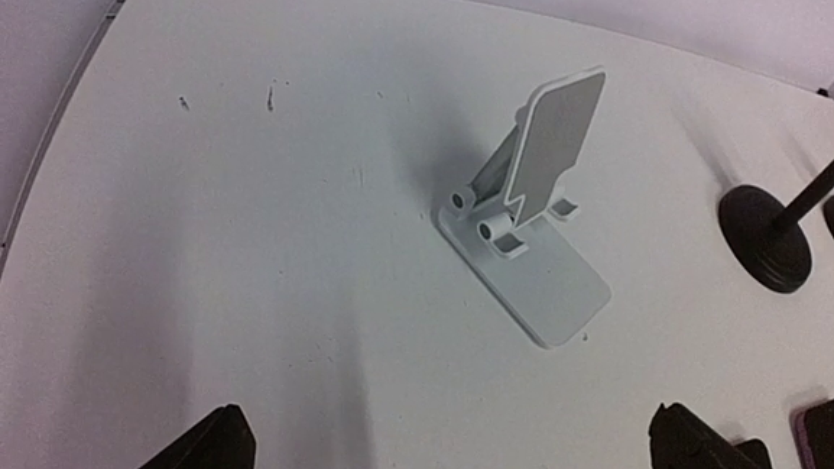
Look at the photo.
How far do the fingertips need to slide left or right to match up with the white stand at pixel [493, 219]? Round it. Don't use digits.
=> right two centimetres
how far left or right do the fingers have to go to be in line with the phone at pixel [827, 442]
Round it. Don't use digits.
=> right twenty-eight centimetres
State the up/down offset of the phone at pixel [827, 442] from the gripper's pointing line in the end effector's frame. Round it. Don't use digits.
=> down nineteen centimetres
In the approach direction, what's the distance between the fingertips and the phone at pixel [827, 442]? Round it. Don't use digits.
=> nine centimetres
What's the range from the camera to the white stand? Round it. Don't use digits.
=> twenty-six centimetres
